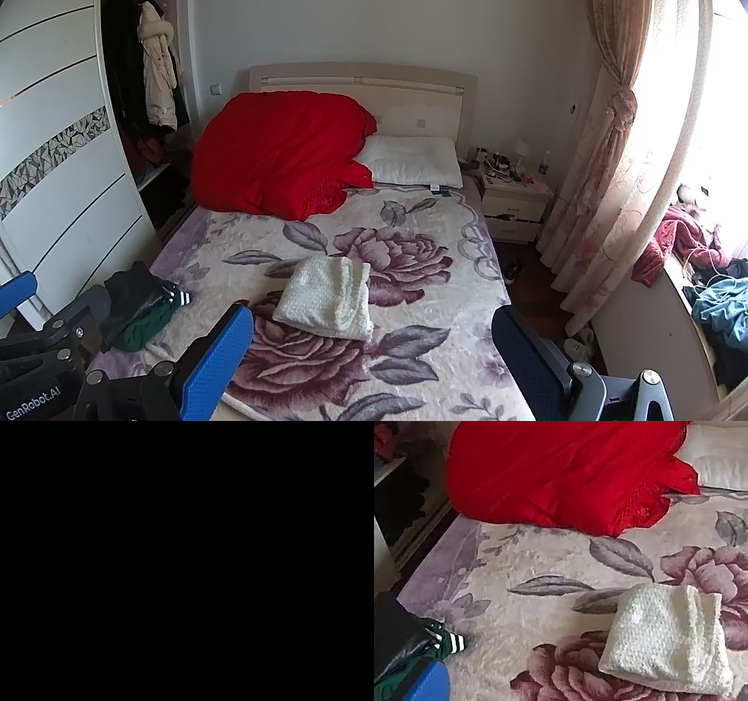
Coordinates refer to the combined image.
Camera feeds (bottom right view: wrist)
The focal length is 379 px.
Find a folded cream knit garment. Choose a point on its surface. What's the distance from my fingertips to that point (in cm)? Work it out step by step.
Where the fingertips would meet: pixel (603, 642), depth ≈ 13.1 cm
Folded cream knit garment: pixel (666, 644), depth ≈ 75.6 cm
Forward = object depth − fingertip depth = 75.6 − 13.1 = 62.5 cm
Right of the fingertips ≈ 12.9 cm
Down from the fingertips ≈ 17.3 cm
Straight-line distance = √(forward² + right² + down²) = √(62.5² + 12.9² + 17.3²) = 66.1 cm
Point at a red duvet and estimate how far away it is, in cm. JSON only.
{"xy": [571, 447], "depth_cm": 120.5}
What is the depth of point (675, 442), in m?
1.355
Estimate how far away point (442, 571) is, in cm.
106.2
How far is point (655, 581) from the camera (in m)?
1.020
